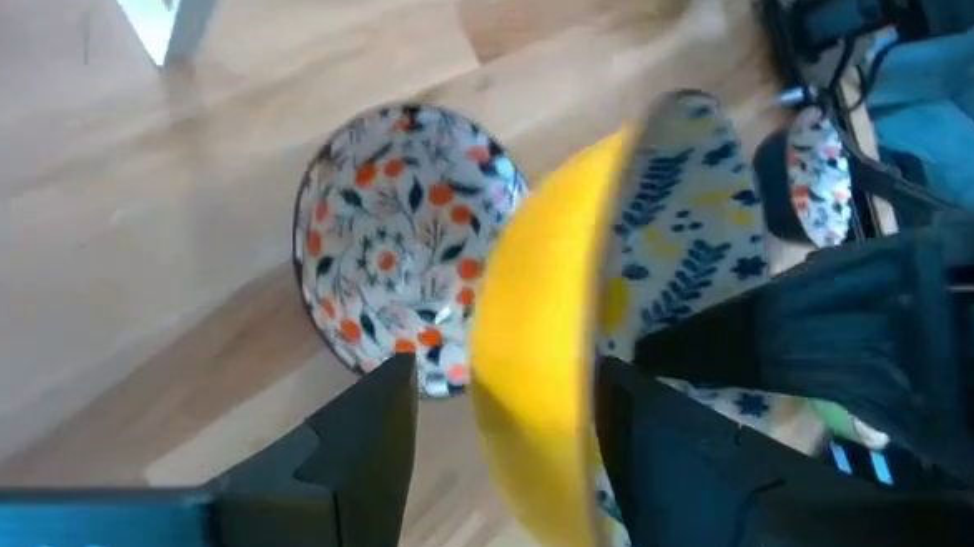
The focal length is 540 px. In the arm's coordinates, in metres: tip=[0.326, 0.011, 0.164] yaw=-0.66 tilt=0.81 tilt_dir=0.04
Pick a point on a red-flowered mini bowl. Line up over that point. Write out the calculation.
Red-flowered mini bowl: pixel (413, 190)
Where the gripper would land: (261, 371)
Offset right in the image ≈ 0.061 m
Offset up in the image ≈ 0.086 m
Image right, in the arm's axes = (cos(yaw), sin(yaw)) = (cos(-0.66), sin(-0.66)) = (0.790, -0.613)
Image up, in the arm's axes = (-sin(yaw), cos(yaw)) = (0.613, 0.790)
Move = offset right × image right + offset up × image up = 0.061 × (0.790, -0.613) + 0.086 × (0.613, 0.790) = (0.101, 0.031) m
Target = tip + move = (0.326, 0.011) + (0.101, 0.031) = (0.427, 0.042) m
Distance to move = √(0.101² + 0.031²) = 0.106 m
Lined up to begin with (within 0.02 m)? 0.106 ≥ 0.02, so no
